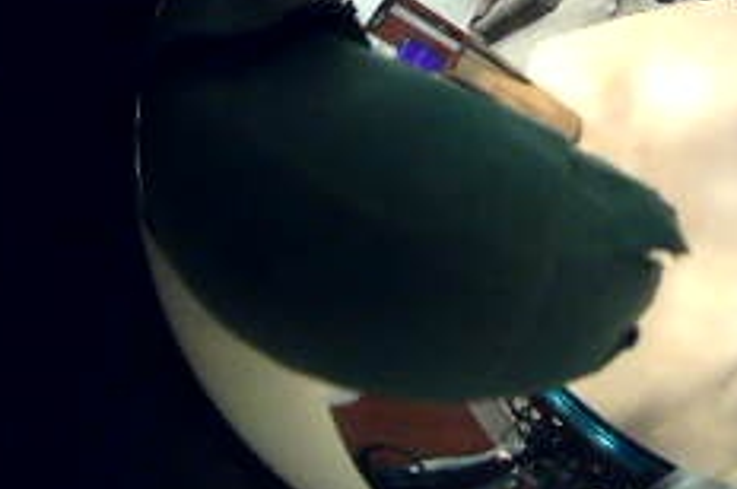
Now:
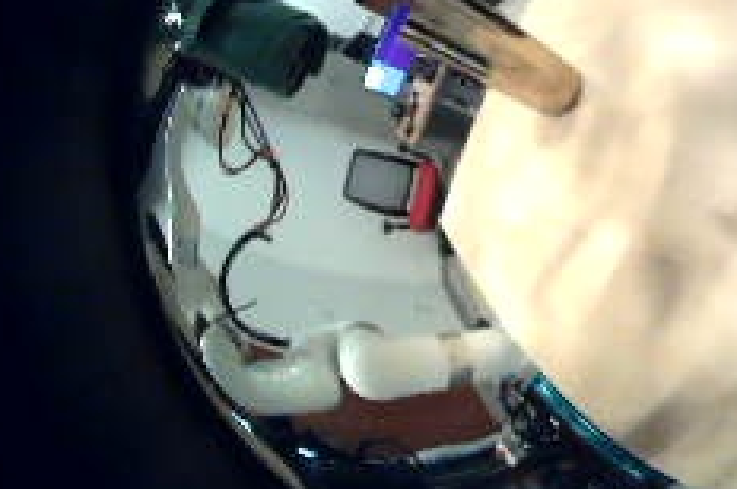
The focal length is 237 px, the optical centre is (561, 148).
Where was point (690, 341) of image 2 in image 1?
[677, 331]
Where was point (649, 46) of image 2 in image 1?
[639, 96]
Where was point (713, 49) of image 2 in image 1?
[689, 99]
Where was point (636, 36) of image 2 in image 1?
[629, 88]
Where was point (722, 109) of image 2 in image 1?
[695, 148]
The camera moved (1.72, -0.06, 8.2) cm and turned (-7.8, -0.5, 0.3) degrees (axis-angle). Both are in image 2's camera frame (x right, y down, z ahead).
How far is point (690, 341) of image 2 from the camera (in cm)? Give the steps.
Match in image 1: (677, 331)
Lens distortion: too large to triangulate
Depth ≈ 18.3 cm
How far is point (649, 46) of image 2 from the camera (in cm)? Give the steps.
Match in image 1: (639, 96)
Lens distortion: too large to triangulate
Depth ≈ 33.5 cm
